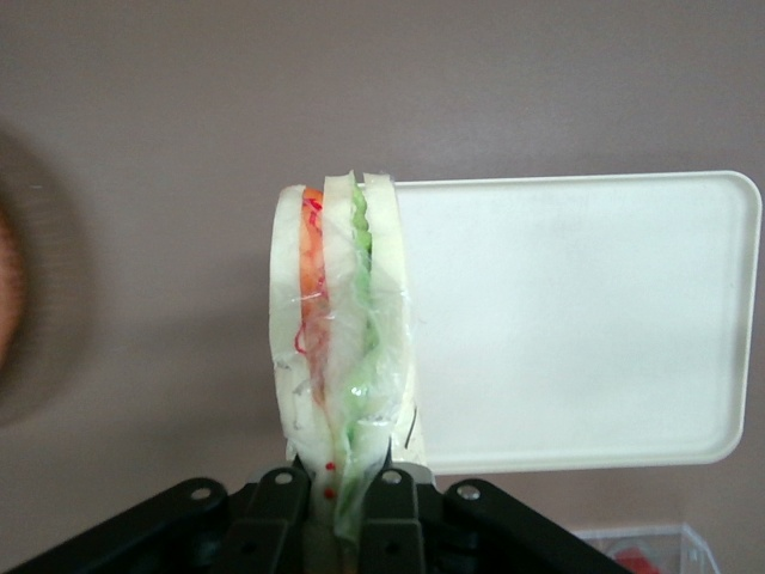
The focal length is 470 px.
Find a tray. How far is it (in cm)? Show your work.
Pixel: (585, 322)
Opposite edges: (573, 177), (583, 468)
Apparent size = √((583 - 573)² + (468 - 177)²) = 291 px
Physical size ≈ 27.2 cm
Depth = focal length × physical size / apparent size = 470 × 27.2 / 291 = 43.9 cm
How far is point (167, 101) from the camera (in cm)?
39.2
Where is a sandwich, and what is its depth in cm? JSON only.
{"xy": [340, 347], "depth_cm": 13.8}
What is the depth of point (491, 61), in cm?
38.9
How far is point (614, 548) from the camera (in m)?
0.454
